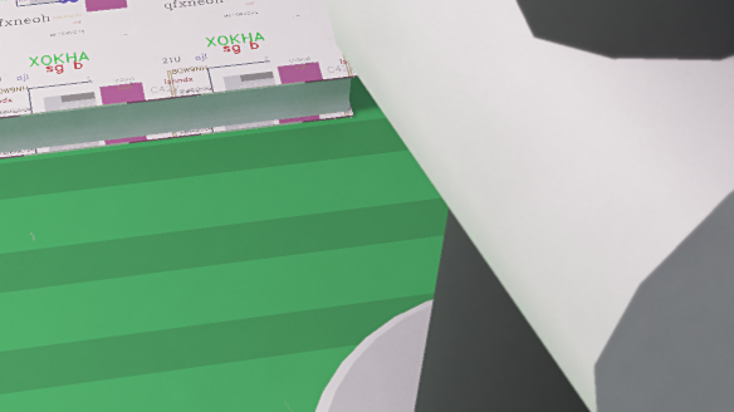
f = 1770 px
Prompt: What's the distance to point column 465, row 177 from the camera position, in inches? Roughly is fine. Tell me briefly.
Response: Approximately 14 inches.

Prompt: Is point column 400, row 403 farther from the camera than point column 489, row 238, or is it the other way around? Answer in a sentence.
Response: It's point column 400, row 403.

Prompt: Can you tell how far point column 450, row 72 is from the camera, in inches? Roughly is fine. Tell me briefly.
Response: Roughly 14 inches from the viewpoint.

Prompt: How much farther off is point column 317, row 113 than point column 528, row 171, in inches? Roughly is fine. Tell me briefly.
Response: Around 12 inches, I think.

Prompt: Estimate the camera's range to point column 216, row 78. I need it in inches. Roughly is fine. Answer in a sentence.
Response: Its depth is about 24 inches.

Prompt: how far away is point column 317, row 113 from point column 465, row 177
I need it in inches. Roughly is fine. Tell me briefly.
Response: Looks like 11 inches.

